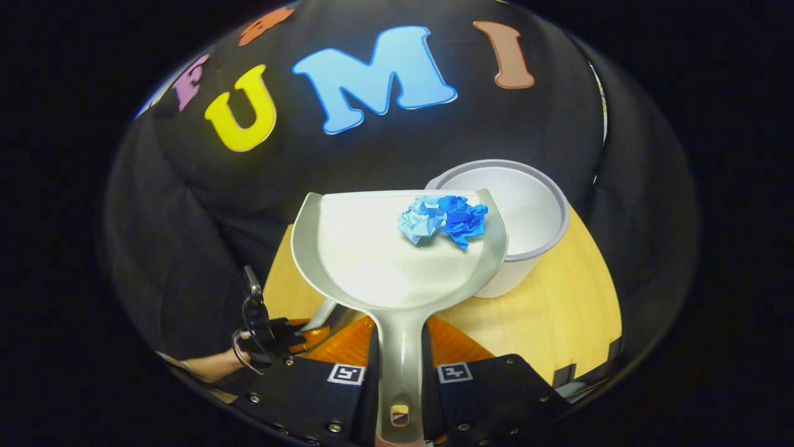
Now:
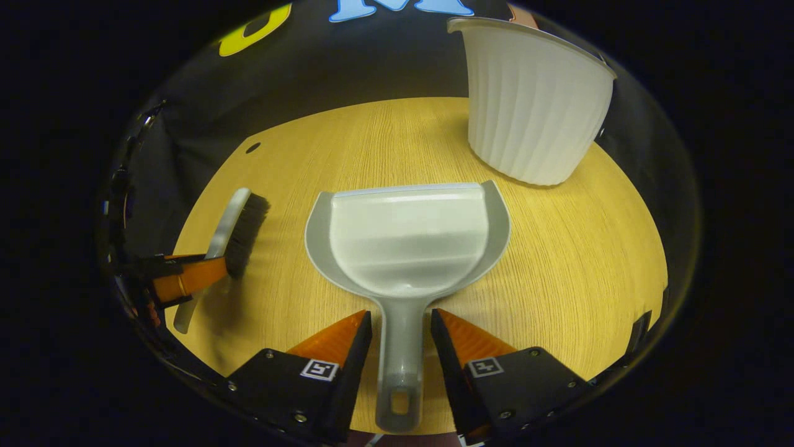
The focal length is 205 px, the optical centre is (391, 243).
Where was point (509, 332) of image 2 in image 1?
hidden
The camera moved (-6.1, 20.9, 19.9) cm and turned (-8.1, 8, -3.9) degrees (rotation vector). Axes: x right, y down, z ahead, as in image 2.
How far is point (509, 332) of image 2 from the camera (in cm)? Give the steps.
Match in image 1: hidden, so can't triangulate
Depth ≈ 14.3 cm
